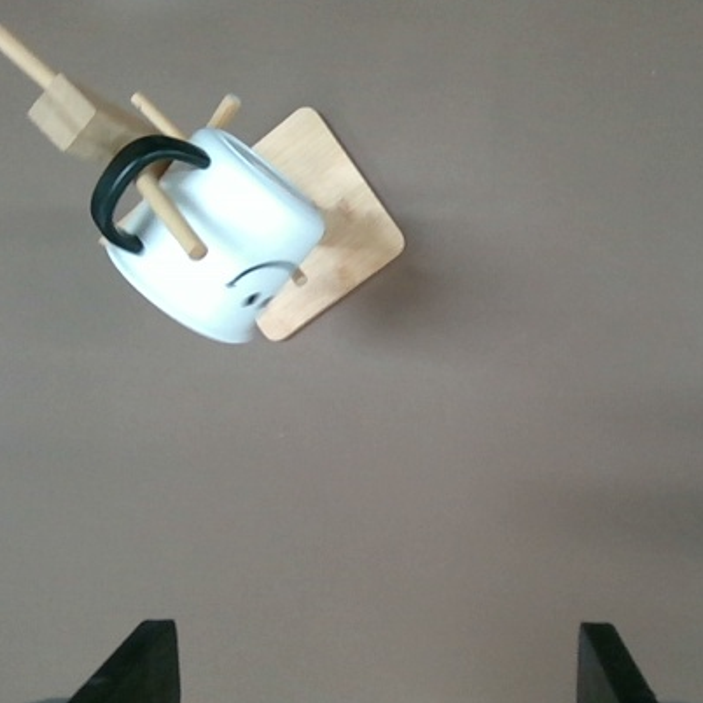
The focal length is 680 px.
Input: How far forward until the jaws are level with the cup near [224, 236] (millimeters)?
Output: The cup near [224, 236]: 195 mm.
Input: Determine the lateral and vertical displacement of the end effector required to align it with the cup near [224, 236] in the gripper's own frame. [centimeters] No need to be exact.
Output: It's 9 cm left and 13 cm up in the gripper's frame.
